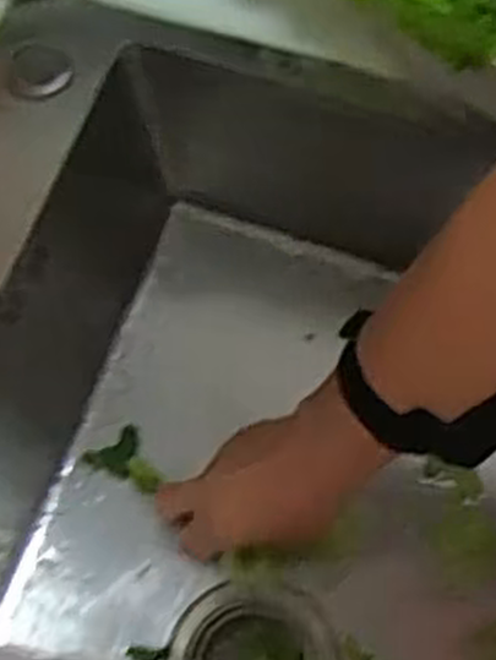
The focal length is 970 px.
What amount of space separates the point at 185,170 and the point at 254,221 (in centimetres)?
6.5

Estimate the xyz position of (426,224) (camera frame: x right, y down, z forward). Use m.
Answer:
(0.118, -0.070, 0.629)

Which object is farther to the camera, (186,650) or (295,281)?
(295,281)

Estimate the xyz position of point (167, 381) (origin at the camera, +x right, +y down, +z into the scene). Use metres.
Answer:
(-0.056, 0.036, 0.697)

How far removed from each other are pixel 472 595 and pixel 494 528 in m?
0.045

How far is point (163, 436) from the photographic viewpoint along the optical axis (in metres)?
0.687

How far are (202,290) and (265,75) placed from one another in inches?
7.93

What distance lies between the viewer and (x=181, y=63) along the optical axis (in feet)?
1.836

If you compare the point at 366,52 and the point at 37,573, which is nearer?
the point at 366,52

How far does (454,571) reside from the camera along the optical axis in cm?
63.5

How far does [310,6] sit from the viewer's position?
560 mm

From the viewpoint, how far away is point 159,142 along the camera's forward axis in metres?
0.663

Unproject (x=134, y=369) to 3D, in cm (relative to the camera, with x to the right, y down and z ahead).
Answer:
(-7.9, 2.7, 69.5)

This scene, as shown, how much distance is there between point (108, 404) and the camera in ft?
2.250

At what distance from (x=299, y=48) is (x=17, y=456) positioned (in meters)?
0.317

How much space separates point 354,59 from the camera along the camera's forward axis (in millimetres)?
549

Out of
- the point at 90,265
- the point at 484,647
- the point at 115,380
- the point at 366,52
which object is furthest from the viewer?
the point at 90,265

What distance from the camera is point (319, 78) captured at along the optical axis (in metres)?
0.540

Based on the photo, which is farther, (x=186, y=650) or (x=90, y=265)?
(x=90, y=265)

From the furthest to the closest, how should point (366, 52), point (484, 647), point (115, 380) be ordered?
point (115, 380) > point (484, 647) > point (366, 52)

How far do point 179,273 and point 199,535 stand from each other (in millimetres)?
201

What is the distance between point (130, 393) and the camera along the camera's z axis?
2.265 ft

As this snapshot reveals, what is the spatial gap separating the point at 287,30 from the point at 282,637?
39.3 cm
